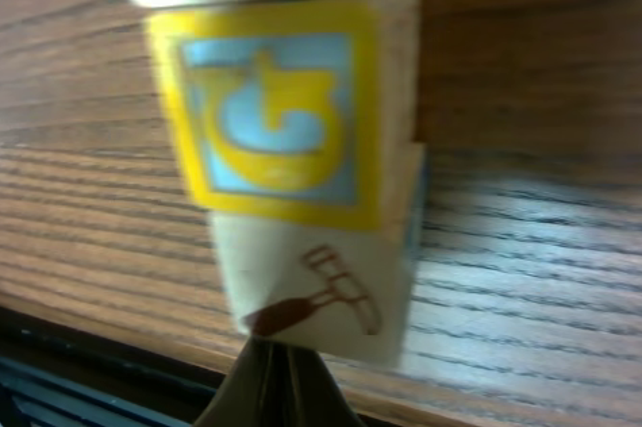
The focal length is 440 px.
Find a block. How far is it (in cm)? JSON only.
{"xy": [285, 76], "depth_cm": 5.3}
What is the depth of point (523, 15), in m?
0.07
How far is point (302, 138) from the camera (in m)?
0.06
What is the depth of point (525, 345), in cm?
9.7
